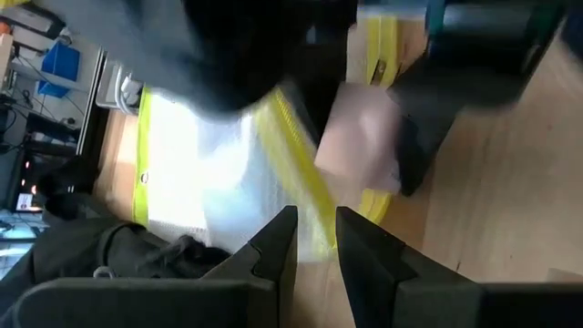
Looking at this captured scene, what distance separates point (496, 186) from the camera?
0.122 m

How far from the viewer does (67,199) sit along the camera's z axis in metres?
0.344

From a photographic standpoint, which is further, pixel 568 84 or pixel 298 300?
pixel 298 300

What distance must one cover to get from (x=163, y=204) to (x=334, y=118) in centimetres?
19.4

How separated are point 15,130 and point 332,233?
107.72 inches

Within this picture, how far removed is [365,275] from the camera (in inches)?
2.89

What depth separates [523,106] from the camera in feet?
0.395

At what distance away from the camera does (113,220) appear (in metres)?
0.277

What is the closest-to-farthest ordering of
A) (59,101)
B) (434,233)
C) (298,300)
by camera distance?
(434,233)
(298,300)
(59,101)

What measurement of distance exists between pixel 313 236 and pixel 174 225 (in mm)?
136

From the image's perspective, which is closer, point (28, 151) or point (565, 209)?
point (565, 209)

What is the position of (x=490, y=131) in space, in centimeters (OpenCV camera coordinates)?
(8.5, -1.5, 12.6)

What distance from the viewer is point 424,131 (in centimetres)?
11.1

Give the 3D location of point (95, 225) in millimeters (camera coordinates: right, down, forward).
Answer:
(-185, 55, 272)

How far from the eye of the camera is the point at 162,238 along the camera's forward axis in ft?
0.829

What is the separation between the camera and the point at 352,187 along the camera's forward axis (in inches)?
6.30

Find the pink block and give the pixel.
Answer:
(359,137)

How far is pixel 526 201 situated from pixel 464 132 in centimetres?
3.7
